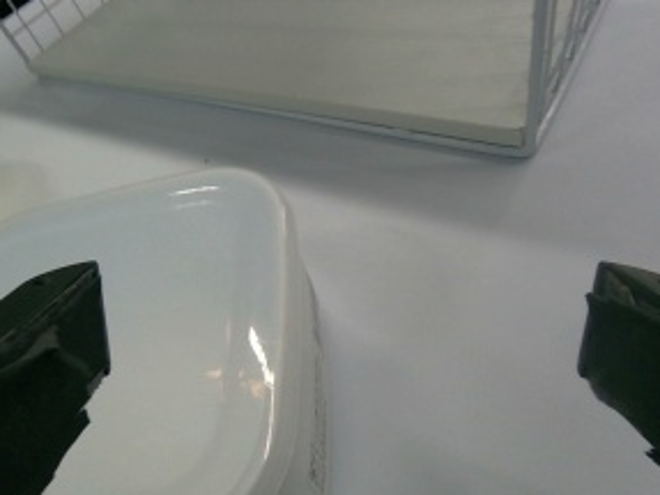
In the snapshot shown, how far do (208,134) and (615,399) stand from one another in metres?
0.255

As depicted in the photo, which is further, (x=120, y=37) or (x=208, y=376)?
(x=120, y=37)

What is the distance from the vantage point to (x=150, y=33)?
366 mm

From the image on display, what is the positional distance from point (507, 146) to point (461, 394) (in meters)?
0.112

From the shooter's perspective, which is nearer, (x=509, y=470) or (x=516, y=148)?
(x=509, y=470)

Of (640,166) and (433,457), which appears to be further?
(640,166)

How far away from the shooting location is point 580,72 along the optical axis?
24.7cm

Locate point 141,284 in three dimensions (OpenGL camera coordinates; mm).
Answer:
(-86, -17, -221)

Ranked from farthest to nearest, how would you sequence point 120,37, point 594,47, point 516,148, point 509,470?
point 120,37
point 594,47
point 516,148
point 509,470

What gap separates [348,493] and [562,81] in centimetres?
20.0

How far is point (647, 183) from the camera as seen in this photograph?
0.652 feet

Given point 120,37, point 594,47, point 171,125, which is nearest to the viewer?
point 594,47

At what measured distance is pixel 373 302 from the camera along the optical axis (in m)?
0.195

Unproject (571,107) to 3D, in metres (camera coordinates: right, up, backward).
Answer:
(0.109, 0.064, -0.233)

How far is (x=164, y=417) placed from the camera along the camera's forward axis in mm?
184

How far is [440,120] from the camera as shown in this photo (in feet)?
0.746

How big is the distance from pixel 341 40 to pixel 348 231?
0.438 feet

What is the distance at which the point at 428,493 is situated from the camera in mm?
149

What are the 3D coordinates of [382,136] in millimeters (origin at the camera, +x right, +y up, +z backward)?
(26, 55, -252)

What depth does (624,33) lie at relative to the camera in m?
0.255

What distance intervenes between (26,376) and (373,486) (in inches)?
4.67

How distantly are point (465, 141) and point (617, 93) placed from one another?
72 millimetres

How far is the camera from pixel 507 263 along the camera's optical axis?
7.55 inches
